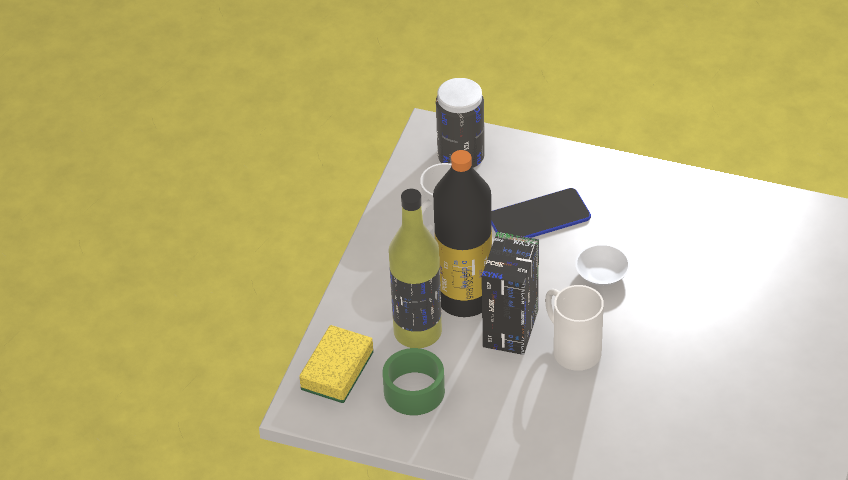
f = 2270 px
What's the spatial distance between the jar at column 460, row 120 and the spot at pixel column 527, row 319?
=> Just about 40 centimeters.
What's the spatial distance between the phone at column 541, row 214 and the spot at pixel column 472, row 394?
=> Just about 39 centimeters.
What's the spatial distance between the bowl at column 602, row 264 and the mug at column 576, row 326?
=> Just about 24 centimeters.
